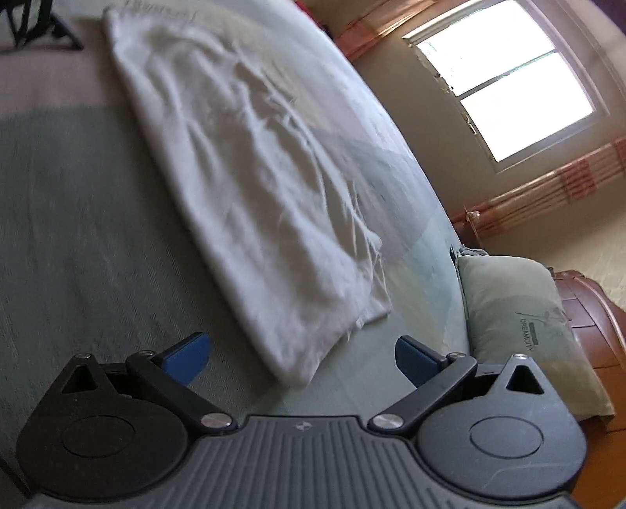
From where the picture was taken, the pillow at pixel (520, 317) is about 57.4cm away.
Seen from the camera, the spot at pixel (493, 201) lies at a depth of 187.9cm.
The spot at pixel (510, 183) lies at roughly 185.4cm from the camera.
As far as I can tell, the spot at pixel (262, 89) is 34.8cm from the camera.
The distance between the camera and the spot at pixel (524, 366) comes out to 7.3cm.
Measured in 3D, the distance from the pillow at pixel (520, 317) to the spot at pixel (152, 296) is 76.2cm.
The depth of the spot at pixel (517, 136) is 176.4cm.
